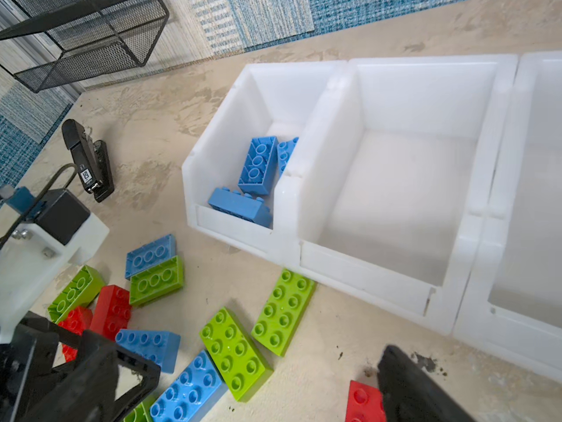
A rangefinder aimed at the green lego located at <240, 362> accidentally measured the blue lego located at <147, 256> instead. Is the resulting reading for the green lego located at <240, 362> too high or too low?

too high

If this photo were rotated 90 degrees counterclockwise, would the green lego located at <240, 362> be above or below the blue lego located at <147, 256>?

above

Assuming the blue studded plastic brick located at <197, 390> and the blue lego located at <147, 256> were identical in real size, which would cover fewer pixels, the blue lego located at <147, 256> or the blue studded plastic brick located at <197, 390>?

the blue lego

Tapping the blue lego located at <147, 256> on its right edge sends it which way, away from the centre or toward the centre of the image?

away from the centre

